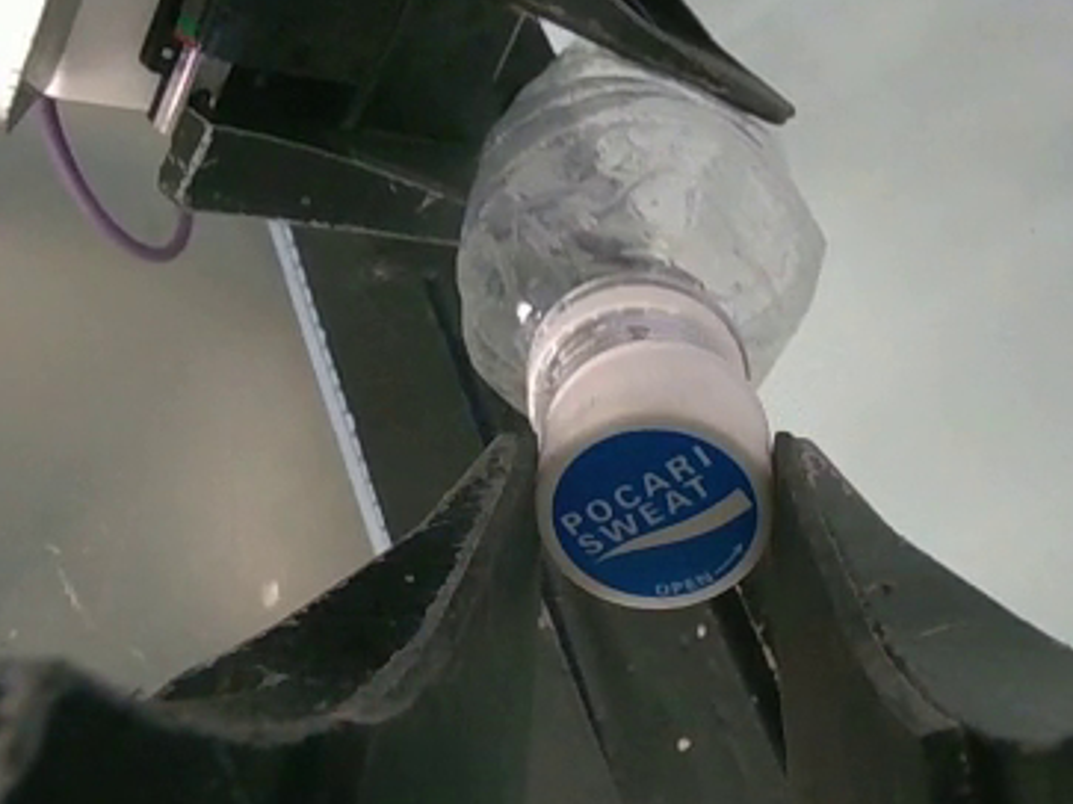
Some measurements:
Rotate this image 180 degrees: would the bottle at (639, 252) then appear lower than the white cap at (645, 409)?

Yes

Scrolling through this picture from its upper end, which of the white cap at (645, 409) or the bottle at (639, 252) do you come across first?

The bottle

